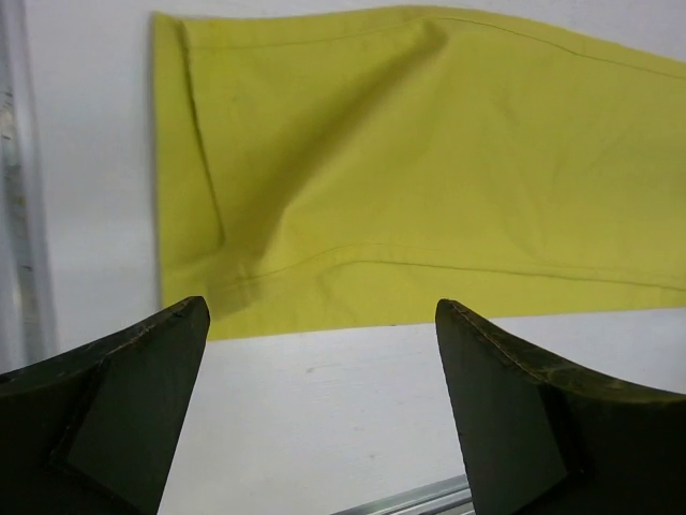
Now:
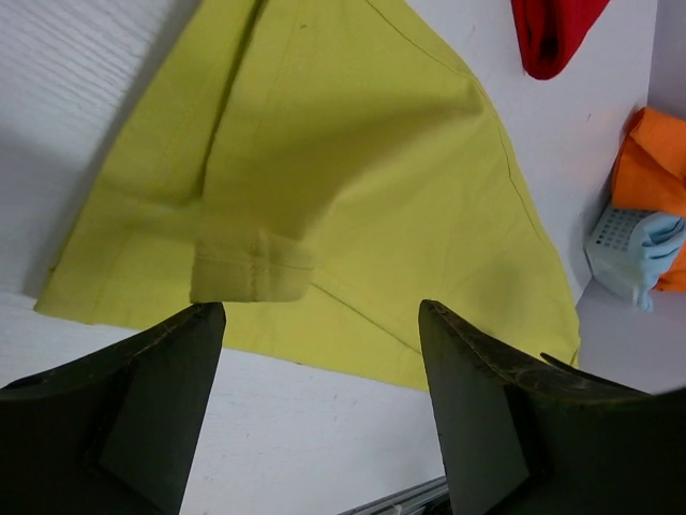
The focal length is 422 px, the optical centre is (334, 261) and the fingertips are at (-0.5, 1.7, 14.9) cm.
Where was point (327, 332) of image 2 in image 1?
[407, 292]
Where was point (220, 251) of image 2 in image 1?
[219, 285]
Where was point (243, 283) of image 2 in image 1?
[236, 300]
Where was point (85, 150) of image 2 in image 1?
[148, 252]
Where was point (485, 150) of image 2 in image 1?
[495, 58]
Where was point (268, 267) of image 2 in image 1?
[248, 283]
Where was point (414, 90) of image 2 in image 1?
[365, 69]
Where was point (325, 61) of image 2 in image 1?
[266, 106]
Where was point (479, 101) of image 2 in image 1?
[442, 30]
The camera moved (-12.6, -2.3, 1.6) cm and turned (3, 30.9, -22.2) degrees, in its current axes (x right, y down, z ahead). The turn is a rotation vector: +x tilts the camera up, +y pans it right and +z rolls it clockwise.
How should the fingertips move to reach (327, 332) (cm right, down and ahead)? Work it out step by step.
Same point in image 1: (407, 292)
Lens distortion: small
Without the rotation = (407, 292) rotated by (-3, -30.9, 22.2) degrees = (153, 297)
Parallax in x = 153 − 327 = -174 px
Pixels from centre = 153 − 334 = -181 px
Depth = (focal length × move right − pixels from centre × move ahead) ÷ parallax = (422 × (-12.6) − (-181) × 1.6) ÷ (-174) = (-5317.2 − (-289.6)) ÷ (-174) = -5027.6 ÷ (-174) = 28.9 cm
Right of the camera = (x − centre x) × depth ÷ focal length = (327 − 334) × 28.9 ÷ 422 = -0.5 cm
Down from the camera = (y − centre y) × depth ÷ focal length = (332 − 261) × 28.9 ÷ 422 = 4.9 cm
Offset = (right, down, depth) − fingertips = (-0.5, 4.9, 28.9) − (-0.5, 1.7, 14.9) = (0.0, 3.2, 14.0) cm
If I closed now, would that point be between the fingertips? no
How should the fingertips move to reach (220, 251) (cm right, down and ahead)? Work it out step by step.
Same point in image 1: (219, 285)
Lens distortion: small
Without the rotation = (219, 285) rotated by (-3, -30.9, 22.2) degrees = (-104, 201)
Parallax in x = -104 − 220 = -324 px
Pixels from centre = -104 − 334 = -438 px
Depth = (focal length × move right − pixels from centre × move ahead) ÷ parallax = (422 × (-12.6) − (-438) × 1.6) ÷ (-324) = (-5317.2 − (-700.8)) ÷ (-324) = -4616.4 ÷ (-324) = 14.2 cm
Right of the camera = (x − centre x) × depth ÷ focal length = (220 − 334) × 14.2 ÷ 422 = -3.8 cm
Down from the camera = (y − centre y) × depth ÷ focal length = (251 − 261) × 14.2 ÷ 422 = -0.3 cm
Offset = (right, down, depth) − fingertips = (-3.8, -0.3, 14.2) − (-0.5, 1.7, 14.9) = (-3.3, -2.0, -0.7) cm
If I closed now, would that point be between the fingertips? maybe
